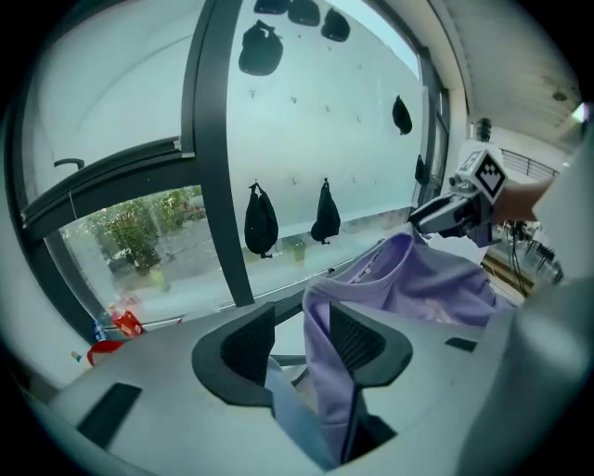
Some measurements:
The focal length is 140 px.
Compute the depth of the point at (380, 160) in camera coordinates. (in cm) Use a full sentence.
The z-distance from the camera to the point at (380, 160) is 71.8 centimetres.
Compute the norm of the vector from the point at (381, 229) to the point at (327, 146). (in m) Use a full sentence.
The distance separating the point at (381, 229) and the point at (327, 146) is roughly 0.861 metres.
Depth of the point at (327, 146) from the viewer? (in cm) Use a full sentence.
From where the picture was taken, the point at (327, 146) is about 52.3 centimetres away.
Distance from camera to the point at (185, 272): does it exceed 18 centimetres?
Yes.
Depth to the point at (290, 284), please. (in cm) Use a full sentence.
In camera coordinates, the point at (290, 284) has a depth of 76.3 centimetres.
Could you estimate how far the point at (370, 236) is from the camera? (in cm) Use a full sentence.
The distance between the lens and the point at (370, 236) is 102.6 centimetres.
